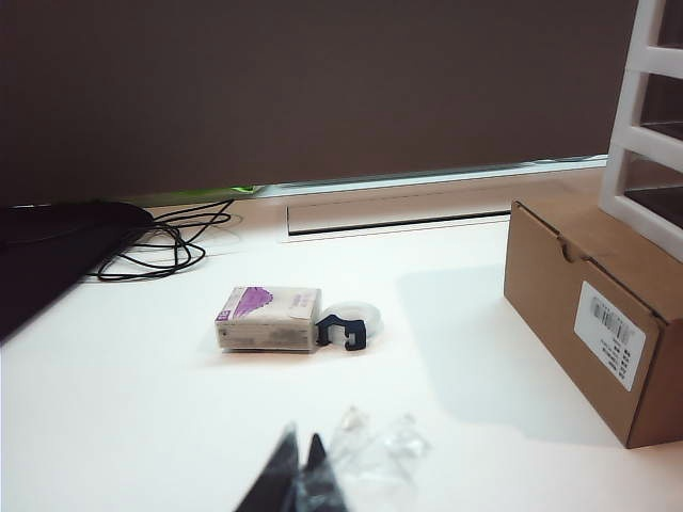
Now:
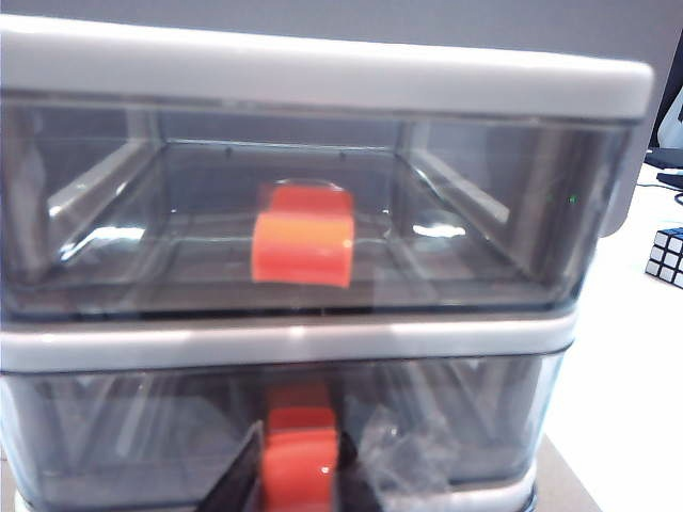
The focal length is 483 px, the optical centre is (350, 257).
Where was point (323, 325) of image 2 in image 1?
out of view
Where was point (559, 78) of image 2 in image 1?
out of view
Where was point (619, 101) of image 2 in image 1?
out of view
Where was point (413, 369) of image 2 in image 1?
out of view
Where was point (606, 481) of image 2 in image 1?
out of view
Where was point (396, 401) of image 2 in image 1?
out of view
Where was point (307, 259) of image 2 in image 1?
out of view
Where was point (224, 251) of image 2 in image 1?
out of view
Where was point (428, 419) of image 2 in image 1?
out of view
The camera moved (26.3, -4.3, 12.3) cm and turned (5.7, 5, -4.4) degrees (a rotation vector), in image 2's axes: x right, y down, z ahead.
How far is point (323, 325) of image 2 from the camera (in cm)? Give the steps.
Same point in image 1: out of view, so can't triangulate
Depth by eye ≈ 10.2 cm
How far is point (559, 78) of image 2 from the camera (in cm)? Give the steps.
Same point in image 1: out of view, so can't triangulate
Depth by eye ≈ 8.9 cm
